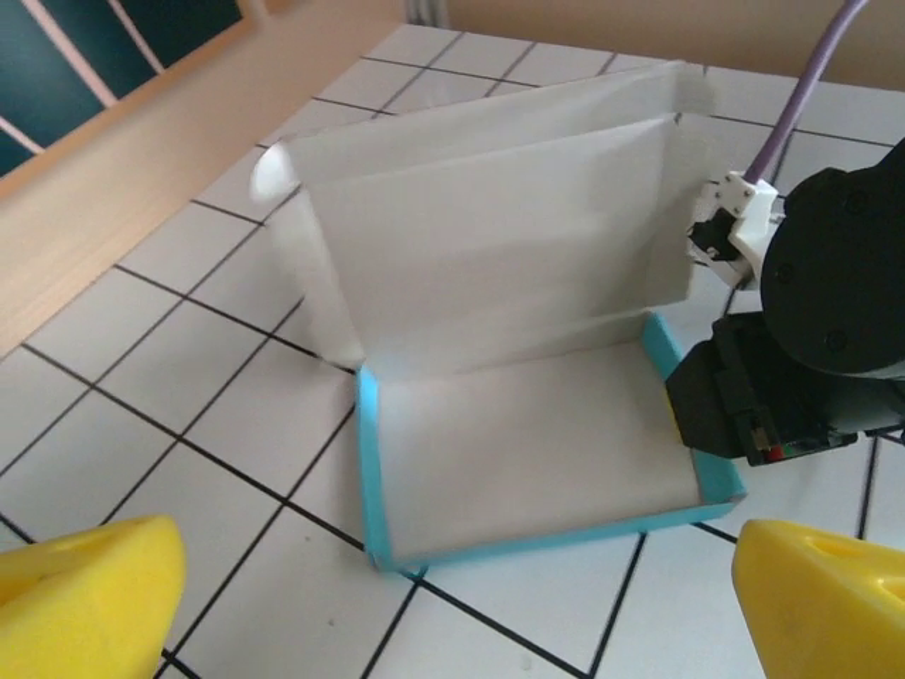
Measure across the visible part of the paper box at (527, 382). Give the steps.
True size ~ 23.4 cm
Edge pixels: (473, 101), (558, 542)
Apparent size = sqrt((558 - 473)**2 + (542 - 101)**2) = 449 px
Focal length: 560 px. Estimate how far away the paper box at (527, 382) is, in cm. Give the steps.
Distance from the camera = focal length * true size / apparent size = 560 * 23.4 / 449 = 29.2 cm
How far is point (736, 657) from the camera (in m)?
0.27
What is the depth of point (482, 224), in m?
0.30
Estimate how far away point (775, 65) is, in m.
0.59
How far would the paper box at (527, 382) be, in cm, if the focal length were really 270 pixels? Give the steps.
Distance from the camera = focal length * true size / apparent size = 270 * 23.4 / 449 = 14.1 cm
